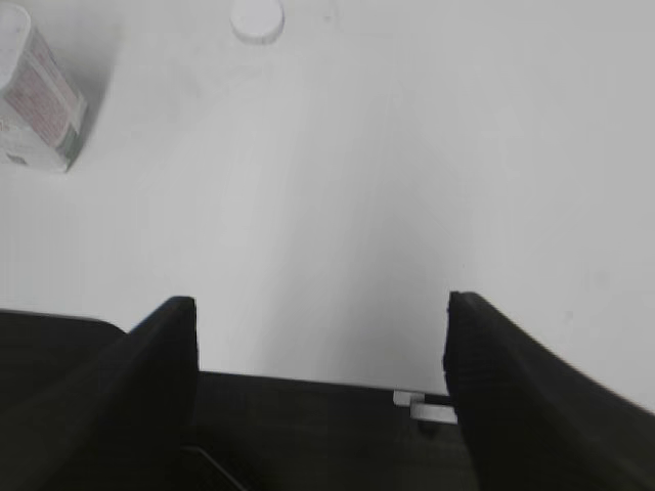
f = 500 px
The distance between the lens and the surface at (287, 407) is 39.7 in.
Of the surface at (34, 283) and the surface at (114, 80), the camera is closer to the surface at (34, 283).
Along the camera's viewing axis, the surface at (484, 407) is 3.9 in out.
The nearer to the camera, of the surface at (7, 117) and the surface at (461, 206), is the surface at (7, 117).
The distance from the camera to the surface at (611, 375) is 12.5 in.
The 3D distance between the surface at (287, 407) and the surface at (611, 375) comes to 31.0 in.
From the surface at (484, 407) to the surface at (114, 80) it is 14.0 in.
